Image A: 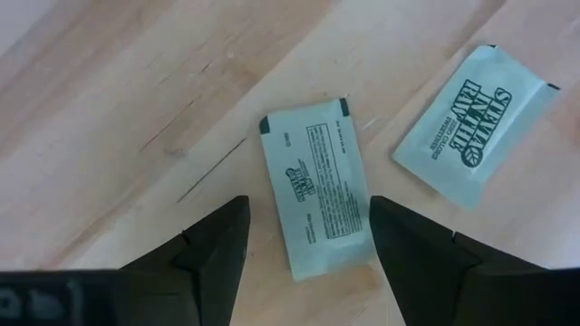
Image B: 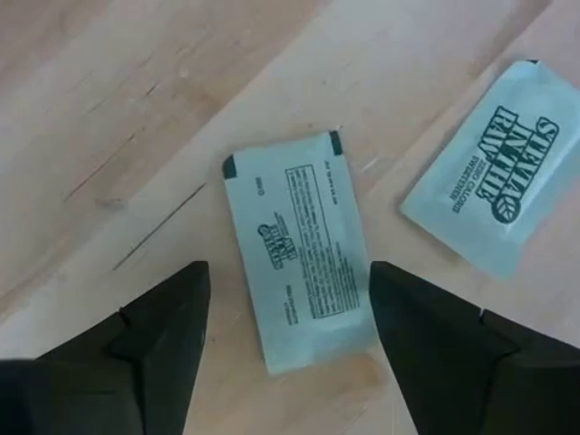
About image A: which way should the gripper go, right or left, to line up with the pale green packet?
Right.

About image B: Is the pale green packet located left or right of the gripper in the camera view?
Right.

